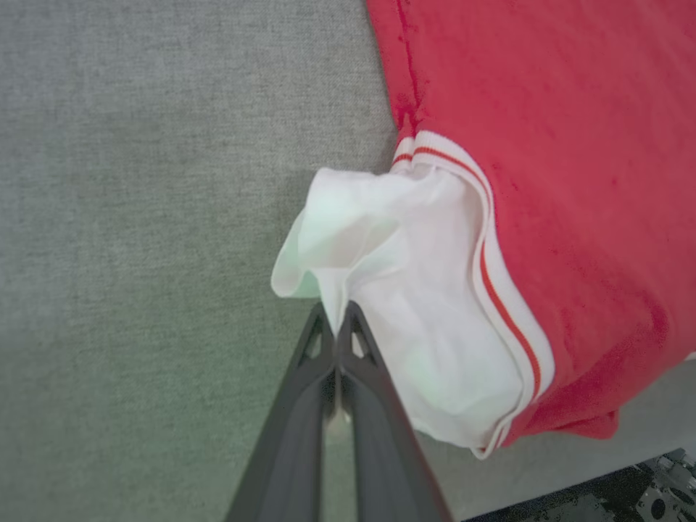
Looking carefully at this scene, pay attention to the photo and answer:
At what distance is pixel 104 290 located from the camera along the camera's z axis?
127mm

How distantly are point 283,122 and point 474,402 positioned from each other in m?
0.128

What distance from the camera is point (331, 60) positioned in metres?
0.146

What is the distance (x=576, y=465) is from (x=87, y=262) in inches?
9.21

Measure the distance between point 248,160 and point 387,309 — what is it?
78mm

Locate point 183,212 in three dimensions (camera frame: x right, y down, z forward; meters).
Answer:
(-0.062, -0.018, 0.132)

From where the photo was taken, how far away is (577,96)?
0.169 m

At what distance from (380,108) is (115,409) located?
155mm

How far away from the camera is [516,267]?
0.500 feet

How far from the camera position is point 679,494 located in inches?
15.85

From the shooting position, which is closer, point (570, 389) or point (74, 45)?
point (74, 45)

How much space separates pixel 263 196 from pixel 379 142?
0.173 ft

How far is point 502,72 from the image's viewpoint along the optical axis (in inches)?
6.30

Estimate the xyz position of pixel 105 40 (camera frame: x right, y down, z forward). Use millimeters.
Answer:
(-94, -85, 131)

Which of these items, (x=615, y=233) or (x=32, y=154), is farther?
(x=615, y=233)

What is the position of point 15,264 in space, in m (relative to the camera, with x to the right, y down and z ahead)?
(-0.118, 0.002, 0.122)

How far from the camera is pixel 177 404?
0.132m

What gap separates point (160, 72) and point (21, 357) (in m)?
0.116

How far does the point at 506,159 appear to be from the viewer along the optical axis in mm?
156

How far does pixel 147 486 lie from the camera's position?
0.131 meters
